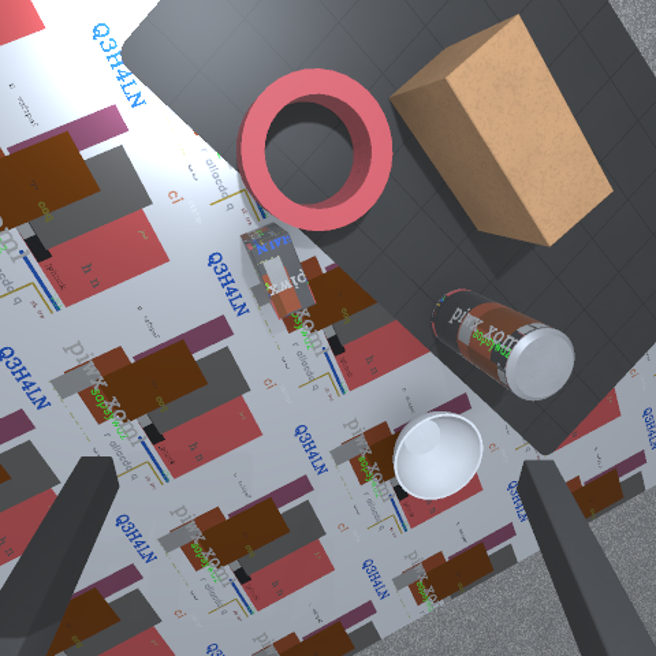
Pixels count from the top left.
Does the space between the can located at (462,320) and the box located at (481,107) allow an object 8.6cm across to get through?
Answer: no
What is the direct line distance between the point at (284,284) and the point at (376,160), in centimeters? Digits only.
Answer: 11.2
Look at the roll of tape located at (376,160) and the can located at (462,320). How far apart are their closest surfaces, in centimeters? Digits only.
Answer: 11.5
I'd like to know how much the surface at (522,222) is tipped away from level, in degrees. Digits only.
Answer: 90
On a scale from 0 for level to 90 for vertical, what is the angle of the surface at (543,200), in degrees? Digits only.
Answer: 0
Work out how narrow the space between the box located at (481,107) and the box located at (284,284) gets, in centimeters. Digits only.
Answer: 13.1
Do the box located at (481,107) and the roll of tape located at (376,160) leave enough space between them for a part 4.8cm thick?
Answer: no
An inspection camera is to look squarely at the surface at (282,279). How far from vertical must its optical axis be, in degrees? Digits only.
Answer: 0
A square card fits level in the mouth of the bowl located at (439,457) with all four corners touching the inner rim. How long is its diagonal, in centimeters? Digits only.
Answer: 8.0
